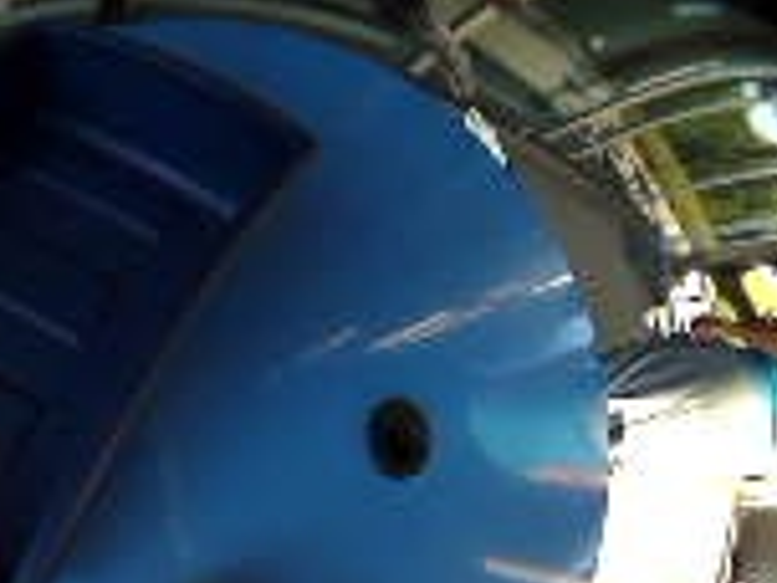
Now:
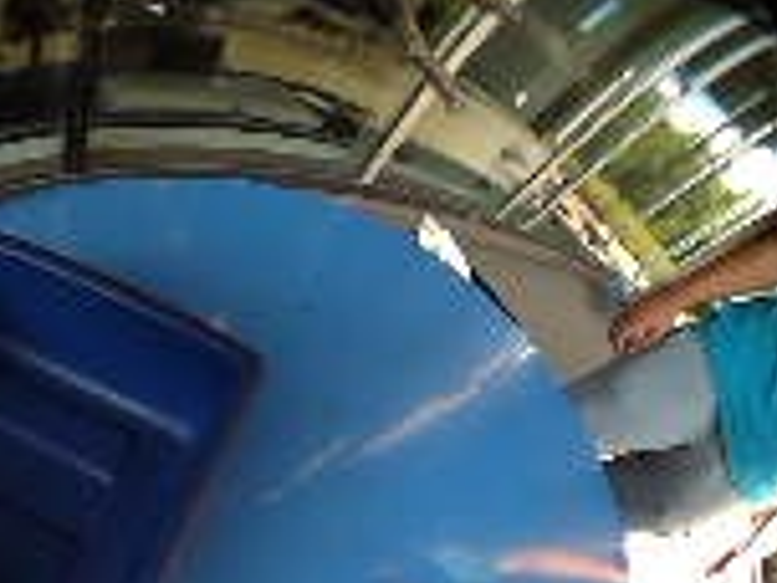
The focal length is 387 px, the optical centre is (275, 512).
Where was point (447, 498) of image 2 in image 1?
[452, 337]
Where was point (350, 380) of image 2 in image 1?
[379, 213]
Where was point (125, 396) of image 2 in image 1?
[174, 176]
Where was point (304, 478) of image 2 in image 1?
[327, 279]
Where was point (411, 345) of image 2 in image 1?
[440, 201]
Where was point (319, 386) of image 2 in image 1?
[351, 209]
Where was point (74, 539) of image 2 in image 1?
[113, 286]
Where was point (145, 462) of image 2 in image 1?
[186, 234]
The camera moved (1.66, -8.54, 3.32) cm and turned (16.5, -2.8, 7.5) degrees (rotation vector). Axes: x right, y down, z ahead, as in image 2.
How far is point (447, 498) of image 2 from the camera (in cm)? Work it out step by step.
In image 1: (452, 337)
Lens distortion: too large to triangulate
Depth ≈ 36.3 cm
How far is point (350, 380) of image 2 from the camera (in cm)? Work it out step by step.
In image 1: (379, 213)
Lens distortion: too large to triangulate
Depth ≈ 35.7 cm
